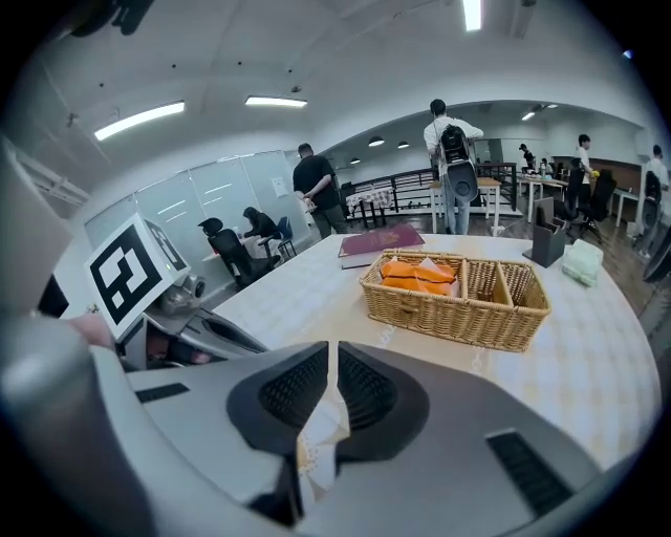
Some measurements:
[INFO] further back: pixel (247, 203) or pixel (467, 226): pixel (247, 203)
[INFO] depth to pixel (244, 199): 9.4 feet
[INFO] depth excess of pixel (430, 209) over pixel (207, 177): 2.6 feet
[INFO] pixel (244, 199) → pixel (245, 274) length: 6.9 feet
[INFO] farthest of pixel (245, 274) and pixel (439, 245): pixel (245, 274)
[INFO] distance from pixel (207, 177) to pixel (430, 209): 14.9 feet
[INFO] distance between pixel (439, 245) and pixel (467, 226): 5.7 feet
